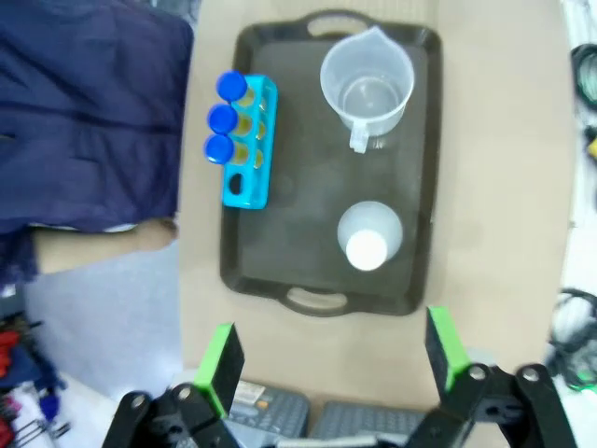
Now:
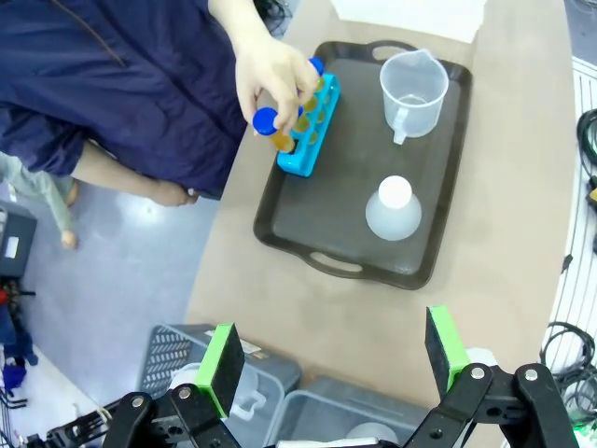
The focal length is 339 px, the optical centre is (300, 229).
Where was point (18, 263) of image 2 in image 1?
[17, 299]
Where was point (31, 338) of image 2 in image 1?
[53, 365]
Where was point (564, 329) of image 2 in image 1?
[570, 295]
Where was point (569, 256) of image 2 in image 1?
[572, 221]
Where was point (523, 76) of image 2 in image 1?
[502, 24]
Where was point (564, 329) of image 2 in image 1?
[570, 294]
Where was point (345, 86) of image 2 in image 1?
[282, 80]
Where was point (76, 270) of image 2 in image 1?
[73, 288]
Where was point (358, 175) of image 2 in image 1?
[321, 194]
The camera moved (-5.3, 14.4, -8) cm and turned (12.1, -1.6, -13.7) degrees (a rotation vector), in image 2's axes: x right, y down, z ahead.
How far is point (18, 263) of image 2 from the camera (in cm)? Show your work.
In image 1: (17, 299)
Lens distortion: too large to triangulate
Depth ≈ 195.2 cm
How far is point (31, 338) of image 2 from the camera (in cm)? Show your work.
In image 1: (53, 365)
Lens distortion: too large to triangulate
Depth ≈ 193.8 cm
